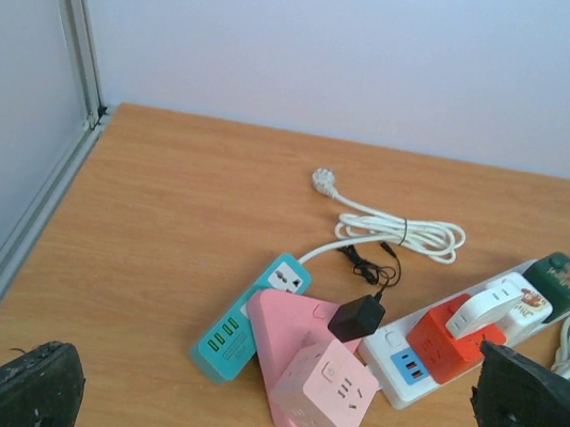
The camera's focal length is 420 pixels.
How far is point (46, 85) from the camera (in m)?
0.573
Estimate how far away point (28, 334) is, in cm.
42.5
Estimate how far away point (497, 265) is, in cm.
58.8
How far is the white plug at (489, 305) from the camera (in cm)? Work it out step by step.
True size ≈ 7.1 cm
Edge pixels: (447, 326), (520, 291)
Apparent size = √((520 − 447)² + (326 − 291)²) = 81 px
Depth = focal length × true size ÷ apparent size = 420 × 7.1 ÷ 81 = 36.8 cm
